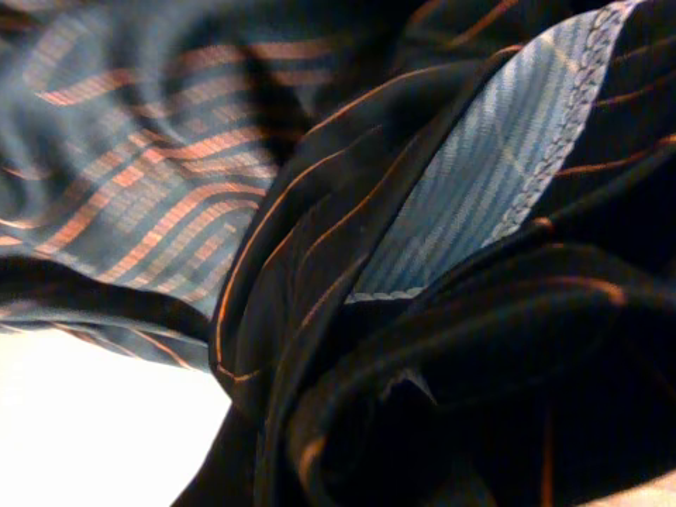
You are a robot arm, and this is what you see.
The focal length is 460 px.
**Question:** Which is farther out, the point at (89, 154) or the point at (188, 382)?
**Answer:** The point at (188, 382)

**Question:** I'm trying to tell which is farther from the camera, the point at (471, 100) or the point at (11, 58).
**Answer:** The point at (11, 58)

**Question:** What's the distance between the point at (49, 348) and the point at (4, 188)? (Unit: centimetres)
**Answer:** 8.4 centimeters

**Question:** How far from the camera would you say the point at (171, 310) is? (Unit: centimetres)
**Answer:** 16.4 centimeters

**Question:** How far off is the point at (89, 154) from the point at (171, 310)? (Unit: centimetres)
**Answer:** 6.3 centimeters

